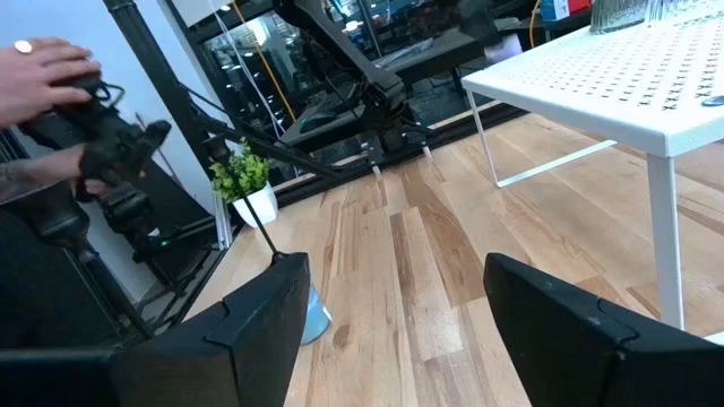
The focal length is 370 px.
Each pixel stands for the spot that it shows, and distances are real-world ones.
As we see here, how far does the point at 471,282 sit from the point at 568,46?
26.9 cm

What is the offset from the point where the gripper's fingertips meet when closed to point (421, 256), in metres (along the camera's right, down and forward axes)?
(0.051, 0.043, 0.324)

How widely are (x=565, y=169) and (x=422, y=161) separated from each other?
0.281 meters

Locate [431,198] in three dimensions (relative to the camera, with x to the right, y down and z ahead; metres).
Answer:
(0.094, -0.008, 0.557)

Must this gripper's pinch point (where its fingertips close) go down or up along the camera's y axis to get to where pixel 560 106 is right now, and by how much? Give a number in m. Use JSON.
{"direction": "up", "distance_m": 0.083}

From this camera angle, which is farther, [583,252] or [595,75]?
[583,252]

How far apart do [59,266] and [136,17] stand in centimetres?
179.9

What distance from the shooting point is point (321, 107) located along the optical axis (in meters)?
1.248

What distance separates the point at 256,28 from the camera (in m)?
2.929

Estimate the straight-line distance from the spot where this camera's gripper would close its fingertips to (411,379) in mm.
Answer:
214

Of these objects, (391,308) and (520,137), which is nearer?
(391,308)

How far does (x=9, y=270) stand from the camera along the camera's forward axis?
171.8 cm

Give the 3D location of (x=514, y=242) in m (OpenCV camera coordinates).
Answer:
(0.153, 0.041, 0.387)

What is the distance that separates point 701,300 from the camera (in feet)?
0.826

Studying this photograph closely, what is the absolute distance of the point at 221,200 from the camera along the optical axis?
30.64 inches

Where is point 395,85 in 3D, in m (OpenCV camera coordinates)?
(0.050, -0.227, 0.703)

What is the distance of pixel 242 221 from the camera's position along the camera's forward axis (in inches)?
31.69

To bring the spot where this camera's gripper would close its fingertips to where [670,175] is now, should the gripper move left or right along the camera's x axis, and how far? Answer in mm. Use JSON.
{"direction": "right", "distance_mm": 129}

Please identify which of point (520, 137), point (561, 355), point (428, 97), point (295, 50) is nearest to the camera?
point (561, 355)

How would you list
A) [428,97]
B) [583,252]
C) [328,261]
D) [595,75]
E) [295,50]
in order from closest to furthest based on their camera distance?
[595,75]
[583,252]
[328,261]
[428,97]
[295,50]

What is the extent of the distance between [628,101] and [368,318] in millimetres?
281

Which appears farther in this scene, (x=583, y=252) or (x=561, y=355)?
(x=583, y=252)

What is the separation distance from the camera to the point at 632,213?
35.5cm

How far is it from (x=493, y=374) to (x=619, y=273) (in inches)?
5.44

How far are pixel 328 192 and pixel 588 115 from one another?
23.10 inches

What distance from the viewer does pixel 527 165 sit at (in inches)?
20.82

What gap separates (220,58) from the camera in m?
2.993
